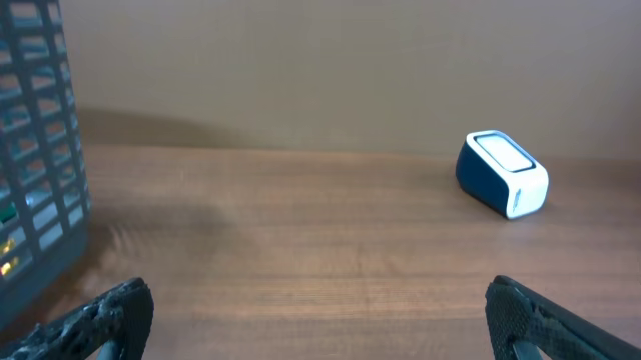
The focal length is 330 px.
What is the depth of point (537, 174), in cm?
45.9
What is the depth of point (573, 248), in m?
0.411
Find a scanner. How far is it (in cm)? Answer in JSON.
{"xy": [503, 174], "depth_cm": 44.8}
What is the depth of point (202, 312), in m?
0.293
